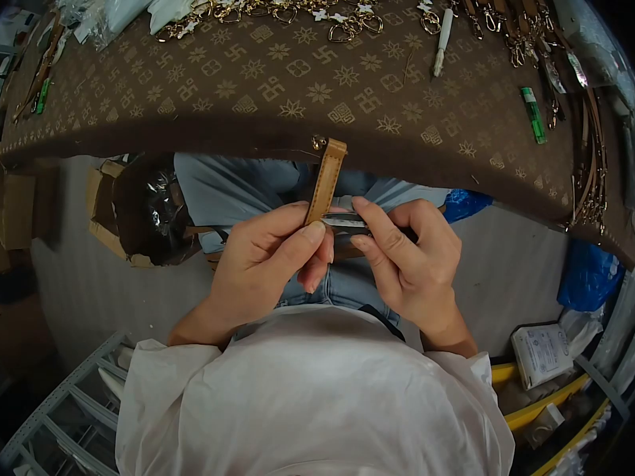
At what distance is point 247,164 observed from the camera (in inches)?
19.26

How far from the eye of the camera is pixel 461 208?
83.3 cm

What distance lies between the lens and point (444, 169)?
24.3 cm

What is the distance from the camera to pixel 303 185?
75.3 cm

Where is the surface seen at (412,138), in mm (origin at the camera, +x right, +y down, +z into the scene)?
(97, -98, 217)

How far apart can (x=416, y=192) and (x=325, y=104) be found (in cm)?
26.5

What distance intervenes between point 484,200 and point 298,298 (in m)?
0.857

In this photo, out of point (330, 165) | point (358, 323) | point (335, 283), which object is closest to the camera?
point (330, 165)

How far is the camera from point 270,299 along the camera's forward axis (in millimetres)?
162

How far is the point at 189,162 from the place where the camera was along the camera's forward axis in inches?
16.42

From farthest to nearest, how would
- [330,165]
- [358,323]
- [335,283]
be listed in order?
[335,283], [358,323], [330,165]

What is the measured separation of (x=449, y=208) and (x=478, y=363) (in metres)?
0.755

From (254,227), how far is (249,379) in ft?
0.430

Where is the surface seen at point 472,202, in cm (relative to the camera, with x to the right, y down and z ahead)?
(60.5, -13.9, 80.5)

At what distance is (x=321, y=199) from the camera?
0.163m

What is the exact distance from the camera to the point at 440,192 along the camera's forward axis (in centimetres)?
41.4

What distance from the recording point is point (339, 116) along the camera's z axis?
0.211 metres

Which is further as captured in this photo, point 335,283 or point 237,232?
point 335,283

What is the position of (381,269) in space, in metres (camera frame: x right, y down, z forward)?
(0.049, 0.024, 0.180)

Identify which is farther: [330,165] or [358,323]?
[358,323]

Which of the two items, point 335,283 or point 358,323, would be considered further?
point 335,283

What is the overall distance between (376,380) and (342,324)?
89 mm

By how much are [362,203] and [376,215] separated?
1.4 centimetres
